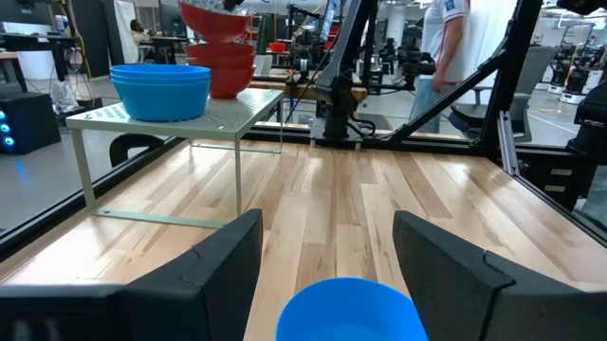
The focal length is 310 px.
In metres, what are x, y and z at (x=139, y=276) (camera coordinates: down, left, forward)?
(0.111, 0.178, 0.327)

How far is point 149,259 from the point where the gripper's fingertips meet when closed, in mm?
321

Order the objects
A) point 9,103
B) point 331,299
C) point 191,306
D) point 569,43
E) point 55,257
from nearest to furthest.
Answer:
point 191,306
point 331,299
point 55,257
point 9,103
point 569,43

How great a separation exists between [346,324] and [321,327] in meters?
0.024

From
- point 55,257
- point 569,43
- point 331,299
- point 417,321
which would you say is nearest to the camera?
point 417,321

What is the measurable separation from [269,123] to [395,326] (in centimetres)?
65.6

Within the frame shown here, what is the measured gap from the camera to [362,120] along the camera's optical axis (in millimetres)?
787

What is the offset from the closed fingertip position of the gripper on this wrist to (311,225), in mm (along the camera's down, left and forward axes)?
(55, 2, 323)

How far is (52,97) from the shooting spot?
3.458 metres

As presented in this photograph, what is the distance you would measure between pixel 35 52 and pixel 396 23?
12.978ft

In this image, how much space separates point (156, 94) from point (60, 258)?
0.718ft

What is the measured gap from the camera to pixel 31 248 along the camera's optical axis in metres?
0.363

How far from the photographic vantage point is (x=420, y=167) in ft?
2.154

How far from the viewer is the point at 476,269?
0.066 m

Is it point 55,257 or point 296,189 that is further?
point 296,189

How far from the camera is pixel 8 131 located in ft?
8.786

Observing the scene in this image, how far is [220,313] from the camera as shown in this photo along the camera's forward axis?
0.215ft

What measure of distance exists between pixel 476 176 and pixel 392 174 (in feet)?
0.570

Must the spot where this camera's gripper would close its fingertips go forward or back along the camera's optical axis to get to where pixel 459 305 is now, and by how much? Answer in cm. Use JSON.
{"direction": "back", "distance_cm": 3.9}

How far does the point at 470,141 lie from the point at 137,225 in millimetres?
730

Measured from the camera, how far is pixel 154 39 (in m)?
3.246

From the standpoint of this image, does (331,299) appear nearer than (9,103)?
Yes

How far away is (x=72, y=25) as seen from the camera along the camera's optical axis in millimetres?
3479

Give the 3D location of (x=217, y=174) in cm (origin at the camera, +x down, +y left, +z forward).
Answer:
(0.3, 16.7, 58.0)

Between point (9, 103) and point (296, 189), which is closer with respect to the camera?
point (296, 189)

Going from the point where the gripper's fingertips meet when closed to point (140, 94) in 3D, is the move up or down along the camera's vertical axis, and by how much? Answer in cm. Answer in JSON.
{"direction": "up", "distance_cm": 11.0}

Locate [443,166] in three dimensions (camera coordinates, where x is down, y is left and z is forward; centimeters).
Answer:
(-1.5, -30.0, 66.8)
